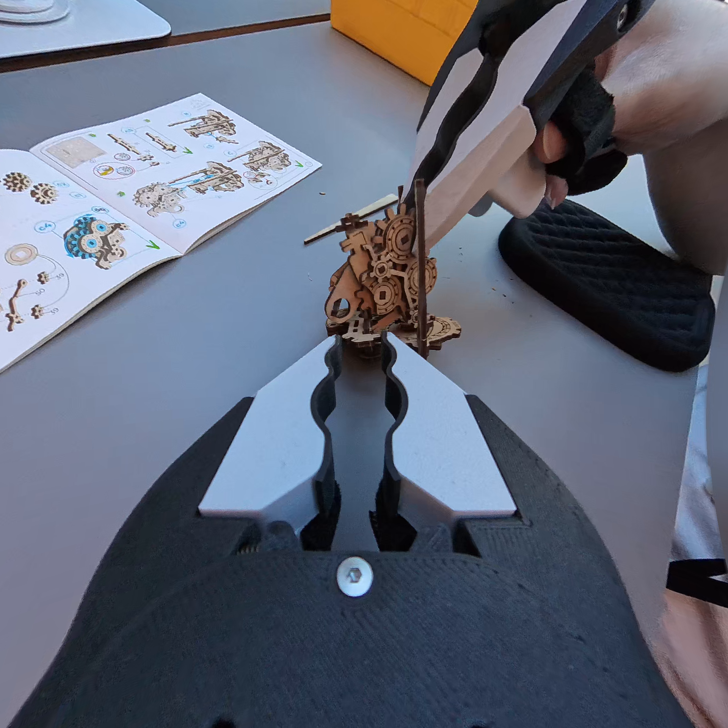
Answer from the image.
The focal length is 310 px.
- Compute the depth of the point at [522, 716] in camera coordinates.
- Looks like 3.8 cm.
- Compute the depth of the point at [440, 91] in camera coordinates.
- Looks like 15.9 cm.
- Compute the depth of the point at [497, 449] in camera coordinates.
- Looks like 7.7 cm.
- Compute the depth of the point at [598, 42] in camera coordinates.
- Looks like 10.6 cm.
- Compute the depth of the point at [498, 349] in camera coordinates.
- Looks like 21.4 cm.
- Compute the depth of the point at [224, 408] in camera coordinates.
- Looks like 16.0 cm.
